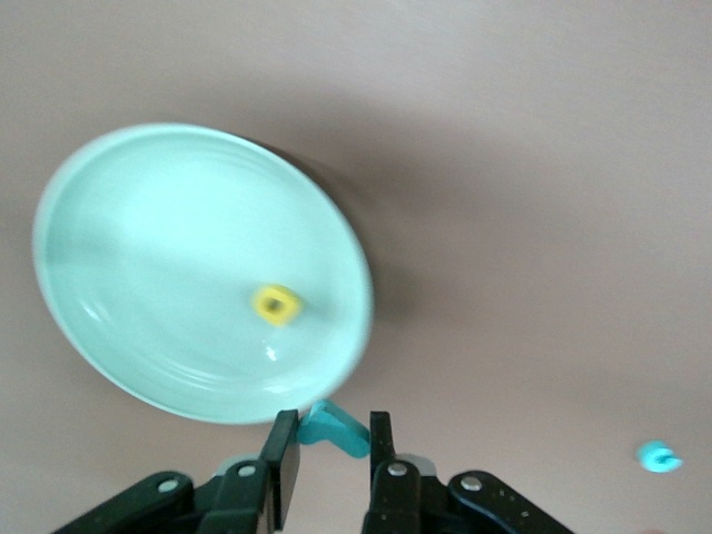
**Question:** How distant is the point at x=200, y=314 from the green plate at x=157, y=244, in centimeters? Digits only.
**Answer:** 5.4

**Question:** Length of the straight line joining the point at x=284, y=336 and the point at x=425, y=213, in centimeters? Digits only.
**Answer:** 12.4

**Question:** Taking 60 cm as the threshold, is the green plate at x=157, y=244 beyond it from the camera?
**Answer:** Nope.

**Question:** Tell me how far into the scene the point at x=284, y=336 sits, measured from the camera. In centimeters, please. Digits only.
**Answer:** 29.0

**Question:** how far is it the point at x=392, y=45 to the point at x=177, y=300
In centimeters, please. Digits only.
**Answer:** 20.3

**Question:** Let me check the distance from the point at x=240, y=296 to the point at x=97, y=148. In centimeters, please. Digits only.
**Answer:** 11.5

